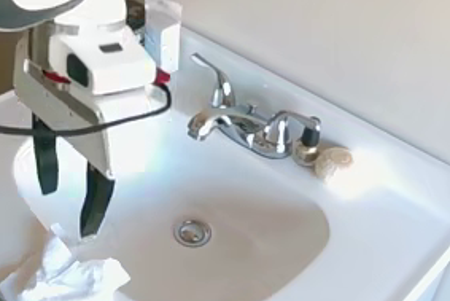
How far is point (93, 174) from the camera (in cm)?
58.3
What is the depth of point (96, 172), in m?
0.578
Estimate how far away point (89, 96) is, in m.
0.531
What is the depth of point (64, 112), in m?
0.592
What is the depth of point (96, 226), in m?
0.626
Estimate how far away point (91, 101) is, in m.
0.530
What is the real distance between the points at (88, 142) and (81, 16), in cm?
11.4
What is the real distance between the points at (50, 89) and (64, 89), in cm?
2.5
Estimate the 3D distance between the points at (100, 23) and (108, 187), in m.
0.162
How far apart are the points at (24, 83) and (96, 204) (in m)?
0.150
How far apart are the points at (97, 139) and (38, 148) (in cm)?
14.3
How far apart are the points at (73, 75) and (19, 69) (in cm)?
14.5
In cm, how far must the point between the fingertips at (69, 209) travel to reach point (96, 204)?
6.7
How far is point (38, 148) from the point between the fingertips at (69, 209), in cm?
7.2
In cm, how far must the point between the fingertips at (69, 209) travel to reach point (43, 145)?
7.2
